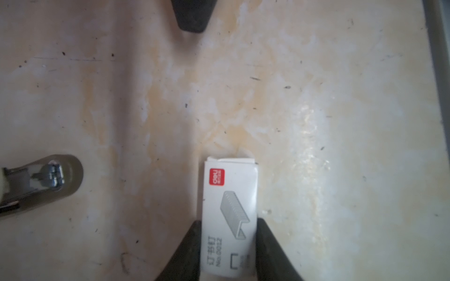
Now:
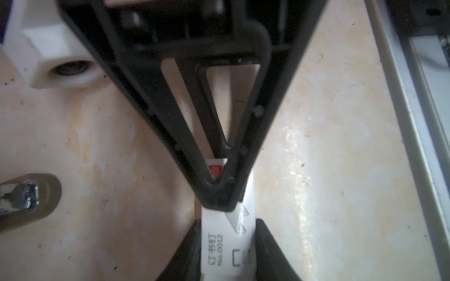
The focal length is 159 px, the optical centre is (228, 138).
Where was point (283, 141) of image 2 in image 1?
[302, 122]
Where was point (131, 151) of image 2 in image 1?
[144, 133]
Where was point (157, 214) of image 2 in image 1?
[173, 194]
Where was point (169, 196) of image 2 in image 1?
[183, 178]
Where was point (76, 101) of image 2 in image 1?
[88, 82]
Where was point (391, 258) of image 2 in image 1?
[412, 245]
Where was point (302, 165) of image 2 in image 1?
[322, 148]
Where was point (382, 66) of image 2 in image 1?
[427, 32]
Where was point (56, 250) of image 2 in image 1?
[85, 224]
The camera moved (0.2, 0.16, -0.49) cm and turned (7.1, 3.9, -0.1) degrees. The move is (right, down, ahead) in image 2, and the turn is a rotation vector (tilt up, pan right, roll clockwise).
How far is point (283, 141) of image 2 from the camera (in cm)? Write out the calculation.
Match in image 1: (302, 122)
Lens distortion: small
With the camera's turn undone = (302, 122) rotated by (-7.1, -3.9, 0.1) degrees = (289, 142)
Parallax in x = 289 - 283 = 6 px, too small to triangulate
Depth by eye: about 11.0 cm
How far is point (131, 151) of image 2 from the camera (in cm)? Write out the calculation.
Match in image 1: (144, 133)
Lens distortion: small
With the camera's turn undone = (144, 133) rotated by (-7.1, -3.9, 0.1) degrees = (129, 153)
Parallax in x = 129 - 131 = -2 px, too small to triangulate
Depth by eye: about 11.0 cm
